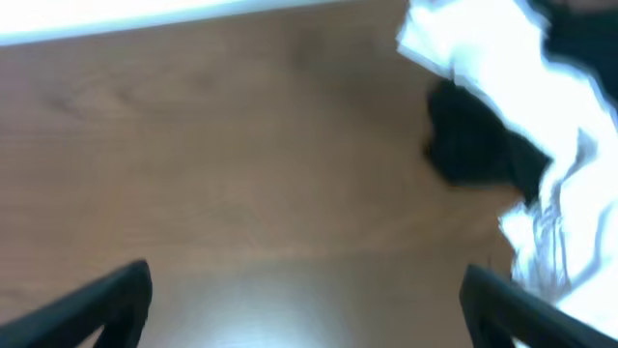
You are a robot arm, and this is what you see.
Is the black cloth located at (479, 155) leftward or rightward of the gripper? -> Right
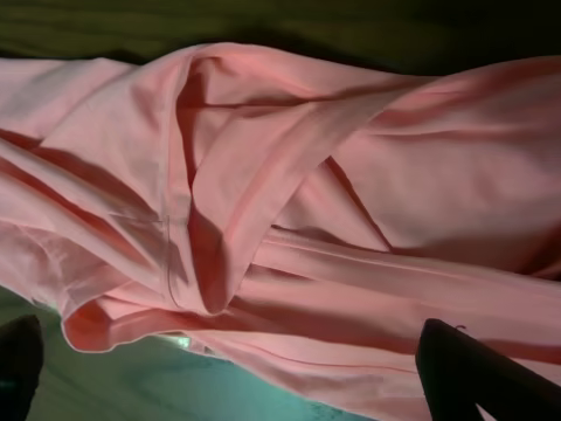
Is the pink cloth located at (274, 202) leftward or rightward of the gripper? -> Right
